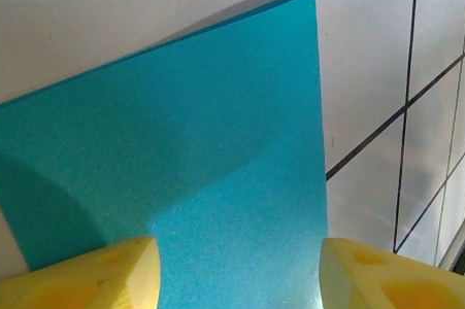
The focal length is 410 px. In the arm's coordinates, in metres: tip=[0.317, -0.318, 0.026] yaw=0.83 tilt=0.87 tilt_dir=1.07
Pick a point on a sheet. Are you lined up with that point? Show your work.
Sheet: pixel (212, 168)
Where the gripper would land, going straight down: (190, 231)
Gap right in the picture: about 0.008 m
Gap up in the picture: about 0.015 m
Picture right, in the arm's axes = (cos(yaw), sin(yaw)) = (cos(0.83), sin(0.83)) = (0.675, 0.738)
Picture up, in the arm's axes = (-sin(yaw), cos(yaw)) = (-0.738, 0.675)
Move = gap right * picture right + gap up * picture up = 0.008 * (0.675, 0.738) + 0.015 * (-0.738, 0.675) = (-0.006, 0.016) m
Goal = tip + move = (0.317, -0.318) + (-0.006, 0.016) = (0.311, -0.302) m
Length of the move = sqrt((-0.006)^2 + 0.016^2) = 0.017 m
Lined up (within 0.02 m)? 0.017 < 0.02, so yes
